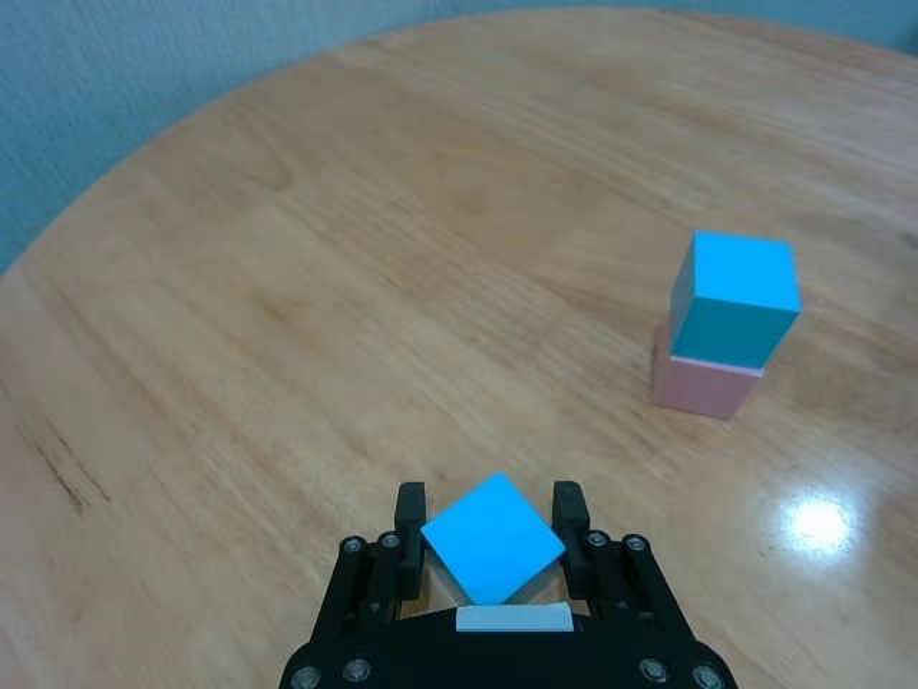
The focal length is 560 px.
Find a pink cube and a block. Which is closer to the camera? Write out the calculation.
Pink cube: at (693, 386), depth ≈ 19.9 cm
Block: at (735, 300), depth ≈ 16.7 cm
Depths: 16.7 < 19.9
Answer: block
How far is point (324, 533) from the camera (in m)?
0.191
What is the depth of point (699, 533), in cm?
18.6
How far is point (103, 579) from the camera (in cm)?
18.5
